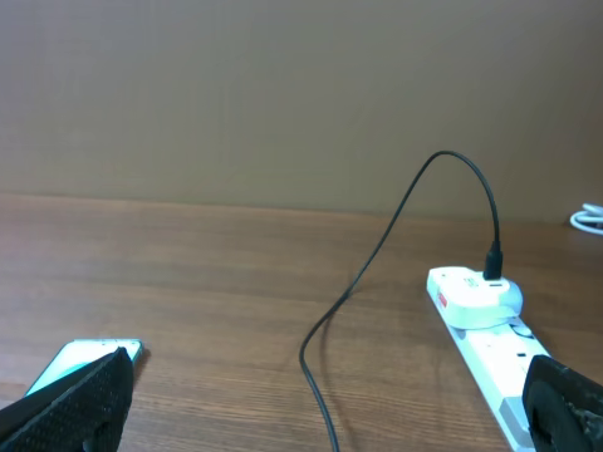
**Question:** my fingertips and the phone @ (x=83, y=350), less than 800 mm apart?
A) Yes
B) No
**Answer:** A

